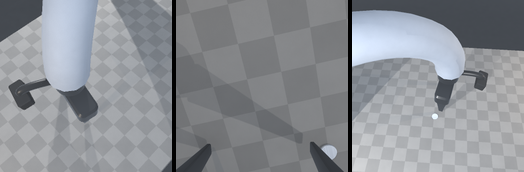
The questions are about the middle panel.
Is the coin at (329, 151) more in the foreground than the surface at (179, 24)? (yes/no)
No.

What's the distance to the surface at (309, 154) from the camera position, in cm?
Approximately 15.1 centimetres.

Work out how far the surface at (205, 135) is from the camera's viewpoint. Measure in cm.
Approximately 14.8 centimetres.

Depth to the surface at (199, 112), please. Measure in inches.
Approximately 5.6 inches.

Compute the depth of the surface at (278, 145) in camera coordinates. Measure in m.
Approximately 0.149 metres.

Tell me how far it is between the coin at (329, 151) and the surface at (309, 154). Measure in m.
Approximately 0.023 metres.

